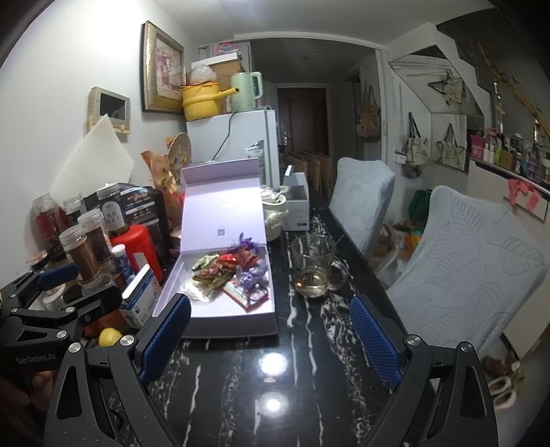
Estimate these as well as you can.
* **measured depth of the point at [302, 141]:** 3752 mm.
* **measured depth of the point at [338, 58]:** 1790 mm.
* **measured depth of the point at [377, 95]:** 1636 mm.
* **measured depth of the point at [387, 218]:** 2042 mm.
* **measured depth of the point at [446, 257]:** 441 mm.
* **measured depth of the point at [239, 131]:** 1070 mm.
